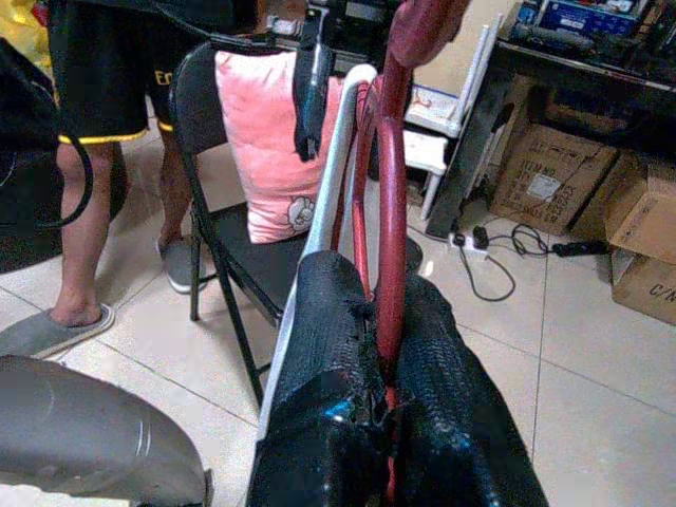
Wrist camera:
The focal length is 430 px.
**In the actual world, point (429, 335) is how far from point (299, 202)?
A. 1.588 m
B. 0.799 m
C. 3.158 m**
B

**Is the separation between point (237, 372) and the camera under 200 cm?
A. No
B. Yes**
B

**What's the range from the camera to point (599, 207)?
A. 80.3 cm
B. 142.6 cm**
B

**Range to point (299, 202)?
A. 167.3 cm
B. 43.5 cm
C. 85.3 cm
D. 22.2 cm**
C

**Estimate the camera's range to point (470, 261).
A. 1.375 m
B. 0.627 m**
A

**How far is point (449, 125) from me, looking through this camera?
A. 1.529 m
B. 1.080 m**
A

